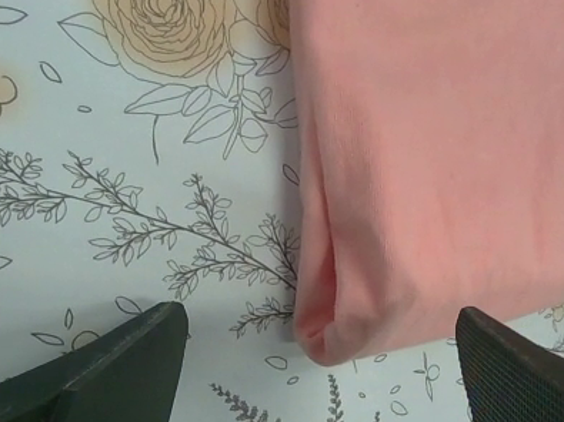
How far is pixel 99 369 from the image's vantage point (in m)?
0.097

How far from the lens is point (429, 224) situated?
6.63 inches

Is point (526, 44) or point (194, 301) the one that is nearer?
point (194, 301)

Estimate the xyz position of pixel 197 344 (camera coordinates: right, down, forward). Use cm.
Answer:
(-2.4, 3.9, 16.2)

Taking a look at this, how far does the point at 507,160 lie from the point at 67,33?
144 millimetres

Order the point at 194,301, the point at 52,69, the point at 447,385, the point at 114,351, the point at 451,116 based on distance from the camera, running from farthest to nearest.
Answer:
the point at 447,385
the point at 451,116
the point at 194,301
the point at 52,69
the point at 114,351

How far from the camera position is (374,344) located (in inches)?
6.48

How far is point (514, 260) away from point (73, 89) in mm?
148

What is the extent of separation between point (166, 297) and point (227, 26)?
0.078m

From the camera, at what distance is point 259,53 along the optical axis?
16.9cm

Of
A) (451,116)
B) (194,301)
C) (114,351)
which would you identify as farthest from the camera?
(451,116)

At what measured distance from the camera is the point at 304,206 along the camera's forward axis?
16.9 centimetres

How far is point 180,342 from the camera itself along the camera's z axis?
0.485 feet

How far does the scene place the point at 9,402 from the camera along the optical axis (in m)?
0.082

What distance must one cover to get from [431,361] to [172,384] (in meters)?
0.113

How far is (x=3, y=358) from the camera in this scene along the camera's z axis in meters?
0.137

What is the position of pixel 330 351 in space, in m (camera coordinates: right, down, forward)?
(0.014, 0.041, 0.162)

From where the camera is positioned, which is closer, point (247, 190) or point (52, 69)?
point (52, 69)

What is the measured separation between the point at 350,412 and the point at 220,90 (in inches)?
4.59

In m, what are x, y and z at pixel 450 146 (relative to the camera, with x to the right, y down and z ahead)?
(0.055, -0.021, 0.181)

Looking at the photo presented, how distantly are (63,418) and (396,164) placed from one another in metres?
0.115

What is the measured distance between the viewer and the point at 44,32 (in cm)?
14.0

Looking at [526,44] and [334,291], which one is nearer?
[334,291]
